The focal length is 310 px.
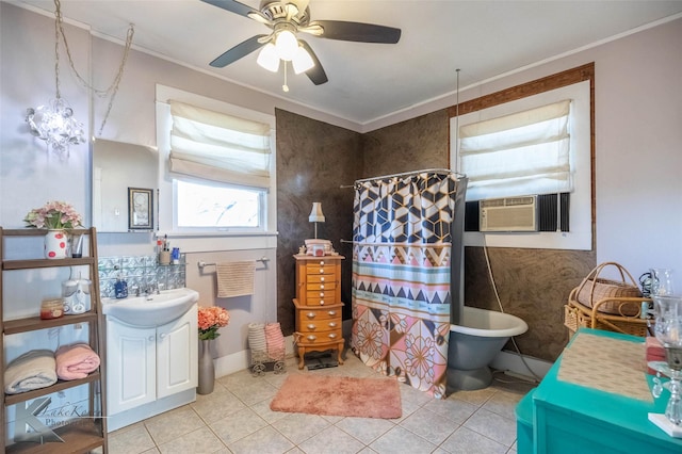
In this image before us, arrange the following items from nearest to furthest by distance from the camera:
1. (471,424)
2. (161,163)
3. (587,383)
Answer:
1. (587,383)
2. (471,424)
3. (161,163)

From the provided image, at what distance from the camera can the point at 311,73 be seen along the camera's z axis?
210 cm

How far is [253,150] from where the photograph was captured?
10.1 ft

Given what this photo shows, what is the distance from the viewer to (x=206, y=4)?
78.7 inches

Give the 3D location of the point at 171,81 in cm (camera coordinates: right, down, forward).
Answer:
(-143, -123, 263)

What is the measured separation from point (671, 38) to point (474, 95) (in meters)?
1.34

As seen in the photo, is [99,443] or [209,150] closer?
[99,443]

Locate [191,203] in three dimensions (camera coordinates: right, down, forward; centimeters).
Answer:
(-135, -22, 281)

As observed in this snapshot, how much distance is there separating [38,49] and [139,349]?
2075mm

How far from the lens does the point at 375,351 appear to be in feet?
10.1

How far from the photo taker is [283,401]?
8.01 feet

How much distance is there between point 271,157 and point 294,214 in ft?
2.17

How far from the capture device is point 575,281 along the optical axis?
2518mm

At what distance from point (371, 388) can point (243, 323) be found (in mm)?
1338

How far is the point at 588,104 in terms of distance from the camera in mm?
2453

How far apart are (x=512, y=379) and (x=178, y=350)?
2.80 m

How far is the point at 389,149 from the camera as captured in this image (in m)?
3.89

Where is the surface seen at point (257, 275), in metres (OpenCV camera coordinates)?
(-0.84, 0.49, 3.14)

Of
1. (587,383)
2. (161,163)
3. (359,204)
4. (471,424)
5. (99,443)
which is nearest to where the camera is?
(587,383)

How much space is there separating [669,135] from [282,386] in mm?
3445

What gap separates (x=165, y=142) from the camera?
2588 mm

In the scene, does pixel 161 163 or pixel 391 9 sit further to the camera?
pixel 161 163

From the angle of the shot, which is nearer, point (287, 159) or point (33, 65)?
point (33, 65)
